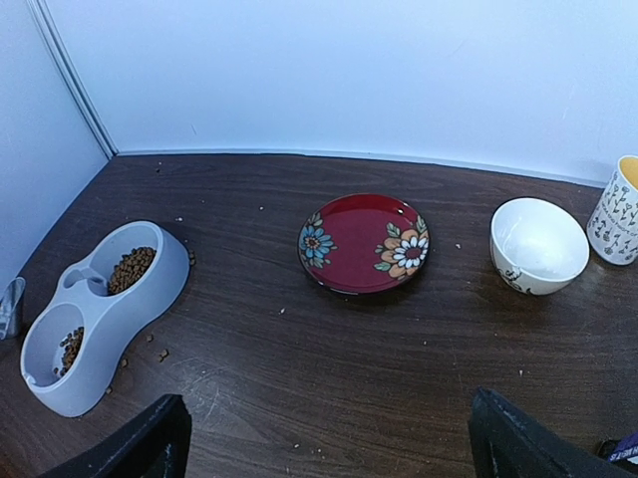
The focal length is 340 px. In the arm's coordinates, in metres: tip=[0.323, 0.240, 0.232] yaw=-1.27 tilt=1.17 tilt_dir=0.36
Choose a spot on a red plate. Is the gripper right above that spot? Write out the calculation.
Red plate: at (364, 243)
Going straight down, the gripper lands at: (365, 467)
Error right in the picture ≈ 0.018 m
Error up in the picture ≈ 0.254 m
Picture right, in the arm's axes = (cos(yaw), sin(yaw)) = (cos(-1.27), sin(-1.27)) = (0.296, -0.955)
Picture up, in the arm's axes = (-sin(yaw), cos(yaw)) = (0.955, 0.296)
Move = error right × picture right + error up × picture up = 0.018 × (0.296, -0.955) + 0.254 × (0.955, 0.296) = (0.248, 0.058) m
Target = tip + move = (0.323, 0.240) + (0.248, 0.058) = (0.571, 0.298) m
Distance to move = √(0.248² + 0.058²) = 0.255 m
Lined up (within 0.02 m)? 0.255 ≥ 0.02, so no
